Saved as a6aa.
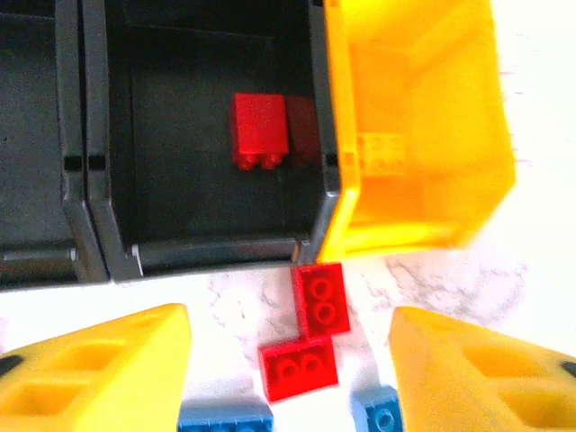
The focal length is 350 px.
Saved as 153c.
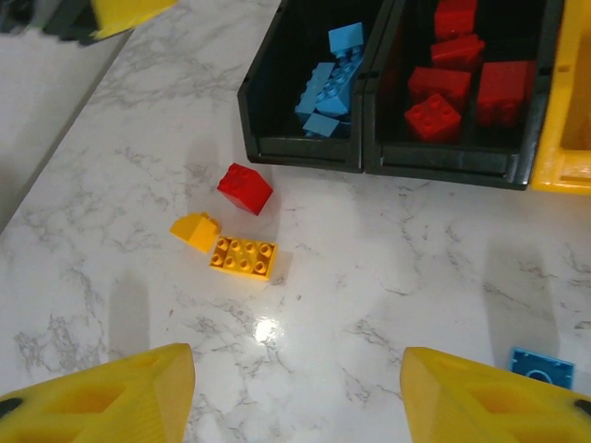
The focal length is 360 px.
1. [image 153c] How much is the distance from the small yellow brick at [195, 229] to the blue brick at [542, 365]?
Close to 0.287 metres.
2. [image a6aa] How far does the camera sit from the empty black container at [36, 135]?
Depth: 0.217 metres.
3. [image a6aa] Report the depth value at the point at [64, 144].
Roughly 0.150 metres from the viewpoint.
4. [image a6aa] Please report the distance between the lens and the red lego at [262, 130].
Approximately 0.222 metres.
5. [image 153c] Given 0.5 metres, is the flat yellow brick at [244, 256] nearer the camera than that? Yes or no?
Yes
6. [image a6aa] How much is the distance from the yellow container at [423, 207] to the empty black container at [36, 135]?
They're about 0.280 metres apart.
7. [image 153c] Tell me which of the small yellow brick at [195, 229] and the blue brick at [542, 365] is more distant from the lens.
The small yellow brick, I'd say.
